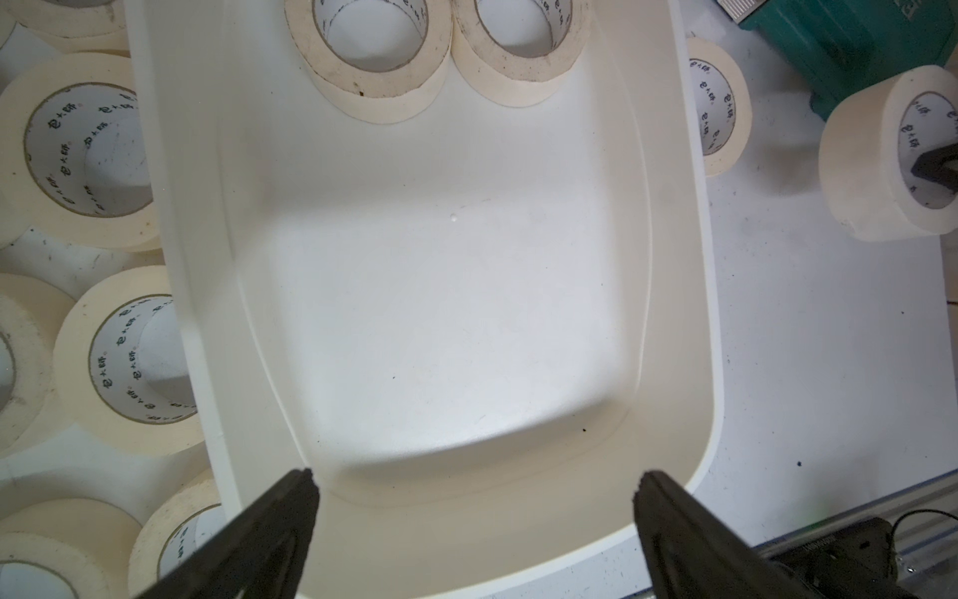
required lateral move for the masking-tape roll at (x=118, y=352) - Left.
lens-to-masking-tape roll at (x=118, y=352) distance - 0.231 m.
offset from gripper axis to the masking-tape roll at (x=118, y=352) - 0.249 m left and 0.048 m down.
